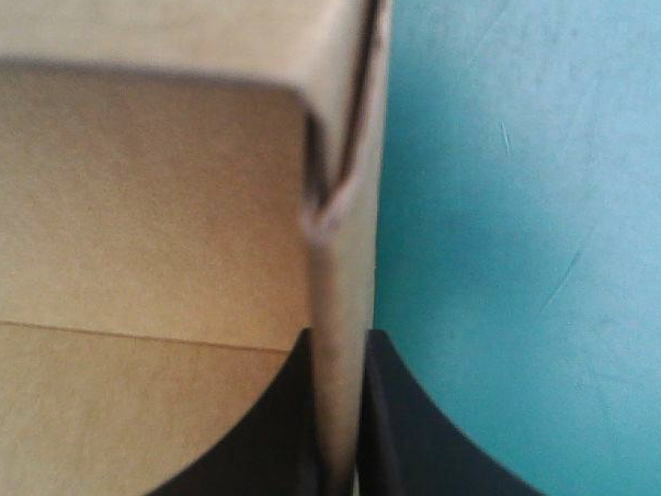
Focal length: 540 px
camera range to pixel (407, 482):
7 cm
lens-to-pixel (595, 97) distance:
20 cm
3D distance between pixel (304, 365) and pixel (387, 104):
15 cm
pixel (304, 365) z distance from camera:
10 cm
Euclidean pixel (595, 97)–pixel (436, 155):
6 cm
